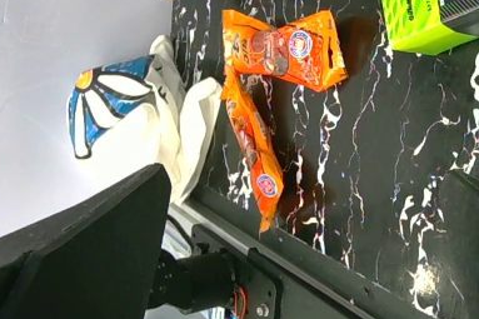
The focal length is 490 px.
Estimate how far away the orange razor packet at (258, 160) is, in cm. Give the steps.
Physical size ≈ 15.9 cm
Opposite edges: (235, 74), (274, 217)
Size in the image = √((274 - 235)² + (217 - 74)²) = 148 px
Distance from the camera = focal length · physical size / size in the image = 490 · 15.9 / 148 = 52.6 cm
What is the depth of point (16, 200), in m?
0.710
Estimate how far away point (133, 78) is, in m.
0.630
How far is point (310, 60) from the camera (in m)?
0.449
